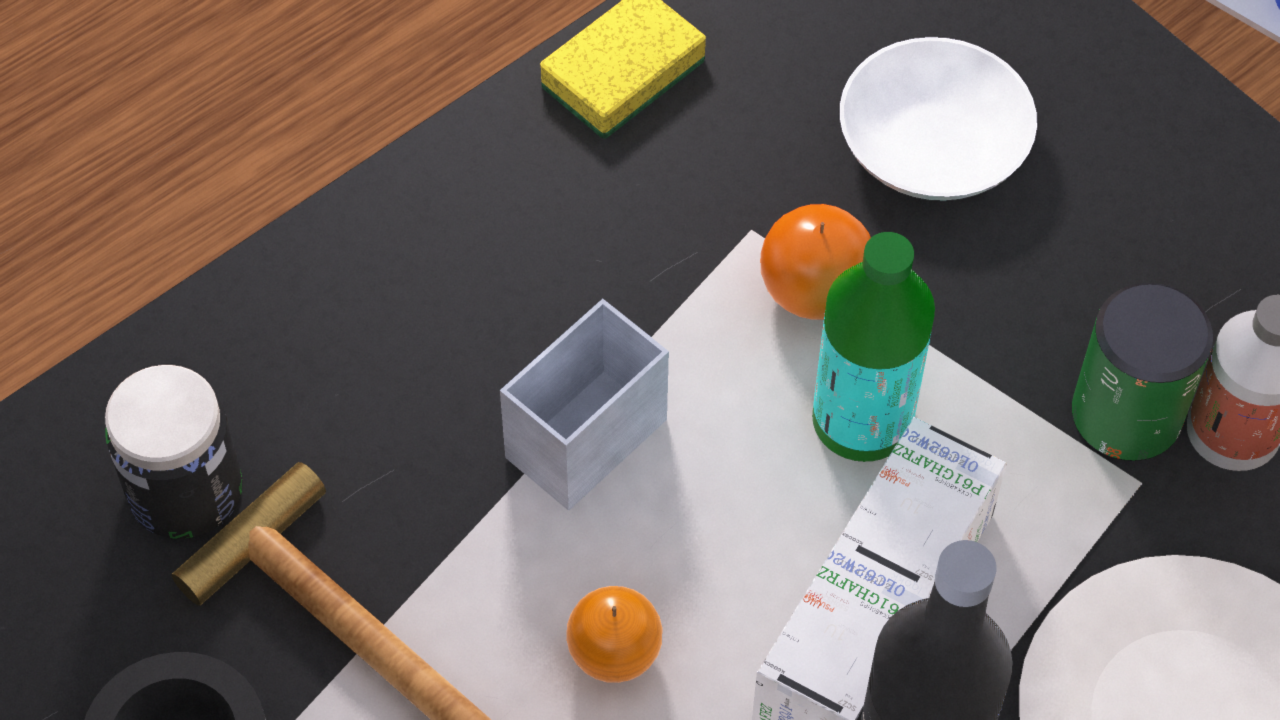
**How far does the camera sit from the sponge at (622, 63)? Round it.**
1.8 meters

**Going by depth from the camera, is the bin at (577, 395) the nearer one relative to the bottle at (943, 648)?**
No

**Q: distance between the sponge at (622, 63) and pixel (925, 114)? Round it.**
0.2 meters

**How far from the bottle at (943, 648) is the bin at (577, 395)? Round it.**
0.4 meters

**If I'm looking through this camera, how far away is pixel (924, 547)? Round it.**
1.6 meters

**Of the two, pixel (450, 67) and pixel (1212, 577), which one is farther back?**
Pixel (450, 67)

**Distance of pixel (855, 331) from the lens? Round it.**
1.6 meters

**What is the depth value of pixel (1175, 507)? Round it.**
1.7 meters

